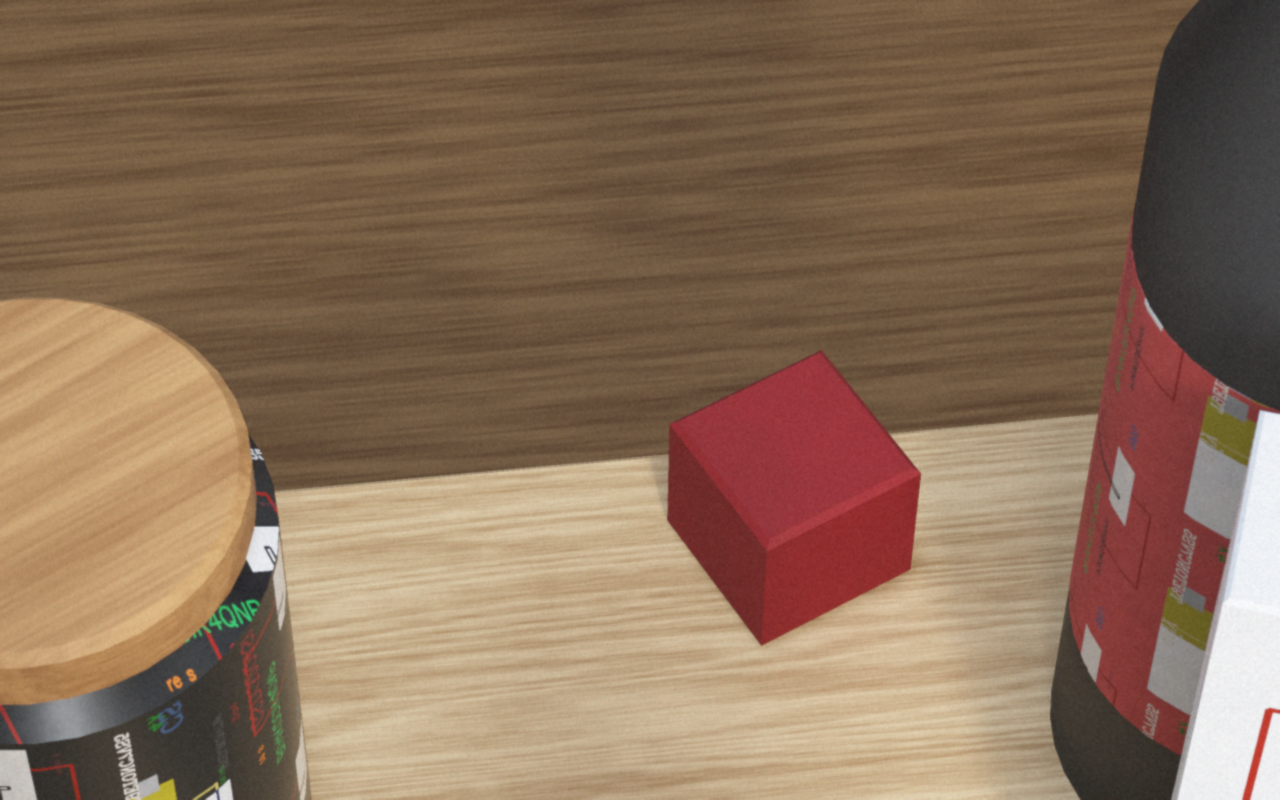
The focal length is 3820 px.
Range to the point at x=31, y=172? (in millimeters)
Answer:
1733
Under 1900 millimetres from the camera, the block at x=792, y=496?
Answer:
Yes.
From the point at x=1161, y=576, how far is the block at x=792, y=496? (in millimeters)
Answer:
99
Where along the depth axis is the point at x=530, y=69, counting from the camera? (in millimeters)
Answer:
1773
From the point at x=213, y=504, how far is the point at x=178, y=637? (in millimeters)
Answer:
23
